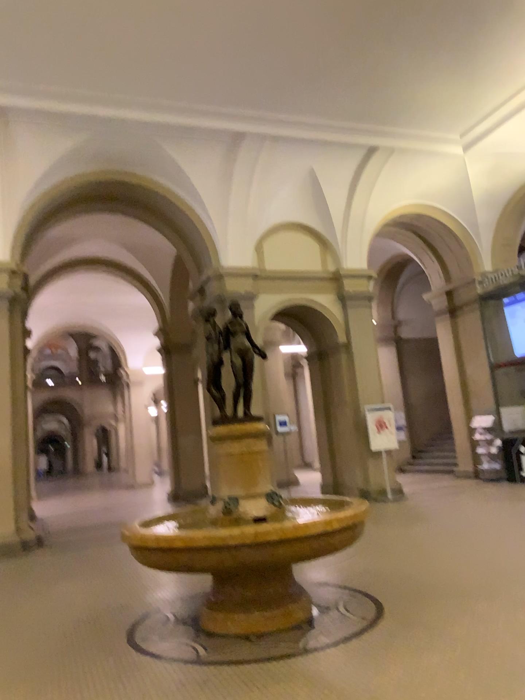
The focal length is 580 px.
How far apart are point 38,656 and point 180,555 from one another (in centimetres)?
120

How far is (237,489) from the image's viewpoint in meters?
4.65

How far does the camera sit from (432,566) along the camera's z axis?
15.5 ft

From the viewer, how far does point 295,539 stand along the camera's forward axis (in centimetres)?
378

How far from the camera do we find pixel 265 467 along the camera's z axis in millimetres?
4715

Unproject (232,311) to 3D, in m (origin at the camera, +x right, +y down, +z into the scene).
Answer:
(-0.24, -0.26, 4.88)

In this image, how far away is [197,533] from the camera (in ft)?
12.2

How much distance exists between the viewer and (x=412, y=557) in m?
4.94

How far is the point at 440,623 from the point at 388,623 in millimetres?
337

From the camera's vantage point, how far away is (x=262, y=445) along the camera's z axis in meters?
4.70

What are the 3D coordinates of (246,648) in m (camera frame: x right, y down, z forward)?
(-0.10, 2.01, 3.82)

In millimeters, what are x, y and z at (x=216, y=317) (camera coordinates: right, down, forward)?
(-377, -210, 4832)

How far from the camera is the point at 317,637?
387 cm

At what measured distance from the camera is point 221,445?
4602 mm
